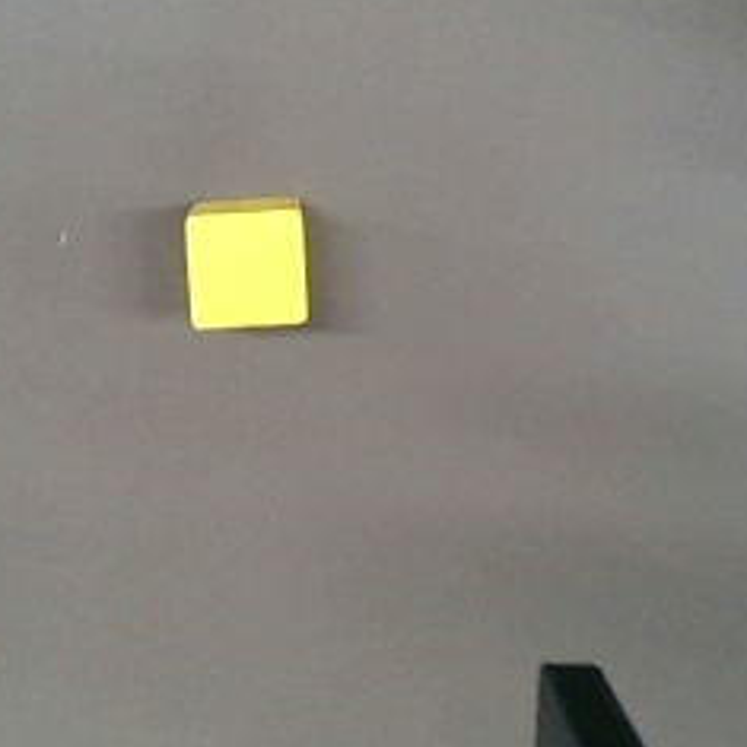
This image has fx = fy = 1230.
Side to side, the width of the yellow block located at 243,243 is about 48 millimetres.
